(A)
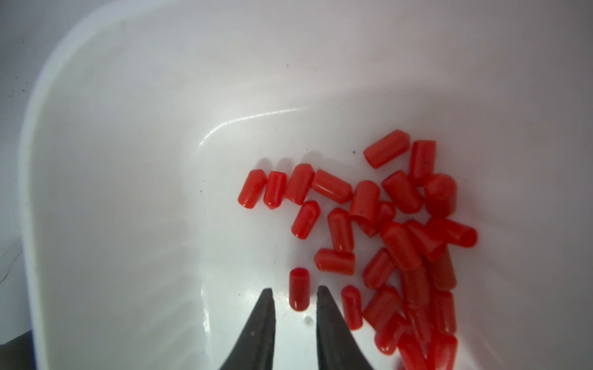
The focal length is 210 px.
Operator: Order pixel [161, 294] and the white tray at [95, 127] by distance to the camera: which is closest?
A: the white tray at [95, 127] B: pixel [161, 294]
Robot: A
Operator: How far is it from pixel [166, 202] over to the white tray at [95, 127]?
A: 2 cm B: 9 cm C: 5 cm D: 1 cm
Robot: C
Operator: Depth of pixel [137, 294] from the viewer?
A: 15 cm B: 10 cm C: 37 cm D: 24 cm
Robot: B
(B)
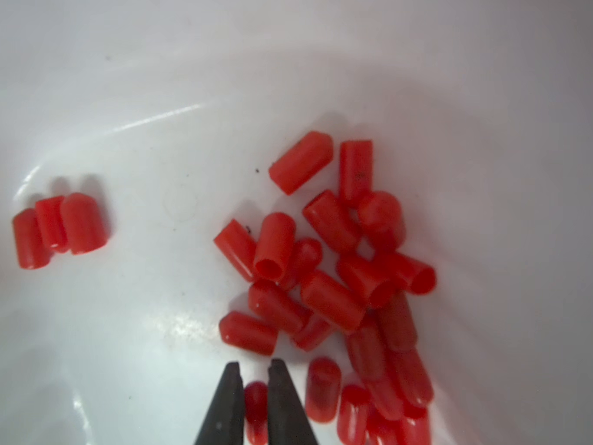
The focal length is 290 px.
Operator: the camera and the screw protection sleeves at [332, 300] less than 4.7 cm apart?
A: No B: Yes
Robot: A
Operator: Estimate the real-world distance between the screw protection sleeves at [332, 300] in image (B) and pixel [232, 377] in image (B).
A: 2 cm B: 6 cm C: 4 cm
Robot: C
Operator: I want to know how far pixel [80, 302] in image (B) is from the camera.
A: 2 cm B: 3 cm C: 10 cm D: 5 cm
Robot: C
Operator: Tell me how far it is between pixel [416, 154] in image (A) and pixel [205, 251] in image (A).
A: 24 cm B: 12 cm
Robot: B
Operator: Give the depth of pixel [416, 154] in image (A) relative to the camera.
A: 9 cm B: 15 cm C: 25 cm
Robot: A
